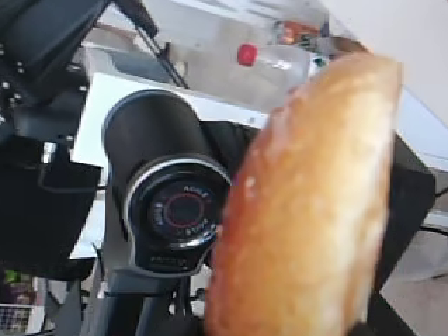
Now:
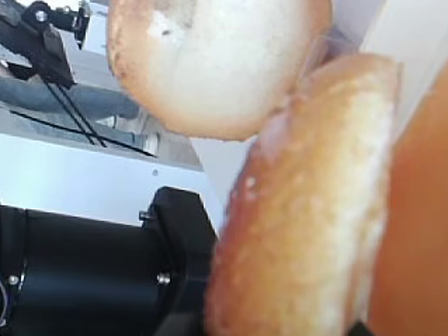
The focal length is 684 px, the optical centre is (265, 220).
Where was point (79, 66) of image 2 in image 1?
[158, 16]
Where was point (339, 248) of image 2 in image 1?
moved
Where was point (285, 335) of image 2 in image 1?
moved
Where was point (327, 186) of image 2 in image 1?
moved
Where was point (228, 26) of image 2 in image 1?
out of view
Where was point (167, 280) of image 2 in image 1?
hidden
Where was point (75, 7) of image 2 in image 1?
out of view
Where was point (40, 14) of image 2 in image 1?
out of view
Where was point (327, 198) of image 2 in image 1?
moved
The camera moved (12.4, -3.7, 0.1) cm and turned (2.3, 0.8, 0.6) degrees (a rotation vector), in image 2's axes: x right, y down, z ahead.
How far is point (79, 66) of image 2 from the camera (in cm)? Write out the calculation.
In image 1: (158, 16)
Lens distortion: small
With the camera's turn undone = (158, 16) rotated by (-2.3, -0.8, -0.6) degrees = (147, 46)
Shift in x = 147 − 79 = 68 px
Pixels from centre = 147 − 265 = -118 px
Depth = (focal length × move right − pixels from centre × move ahead) ÷ shift = (684 × 12.4 − (-118) × 0.1) ÷ 68 = (8481.6 − (-11.8)) ÷ 68 = 8493.4 ÷ 68 = 124.9 cm
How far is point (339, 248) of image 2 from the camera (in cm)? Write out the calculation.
In image 1: it moved, so can't triangulate
Depth ≈ 9.2 cm
